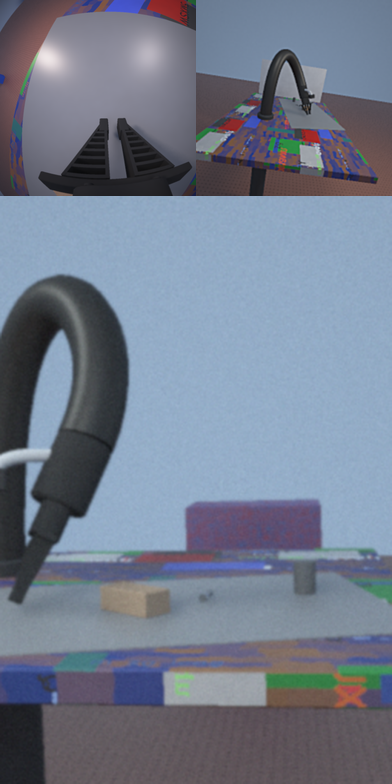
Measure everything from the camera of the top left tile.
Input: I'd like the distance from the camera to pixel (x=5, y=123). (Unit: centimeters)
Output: The depth is 111.1 cm.
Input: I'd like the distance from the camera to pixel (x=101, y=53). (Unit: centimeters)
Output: The depth is 13.1 cm.
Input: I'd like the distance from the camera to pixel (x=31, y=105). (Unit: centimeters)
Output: The depth is 15.5 cm.
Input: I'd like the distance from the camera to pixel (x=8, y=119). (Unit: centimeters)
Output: The depth is 108.3 cm.
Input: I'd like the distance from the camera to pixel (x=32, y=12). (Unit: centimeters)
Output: The depth is 133.5 cm.
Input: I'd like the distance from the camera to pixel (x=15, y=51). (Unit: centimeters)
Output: The depth is 120.9 cm.
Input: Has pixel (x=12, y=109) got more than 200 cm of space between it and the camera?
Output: No
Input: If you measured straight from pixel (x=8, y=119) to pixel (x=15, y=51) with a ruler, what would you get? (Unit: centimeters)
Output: About 105.1 cm, straight-line.
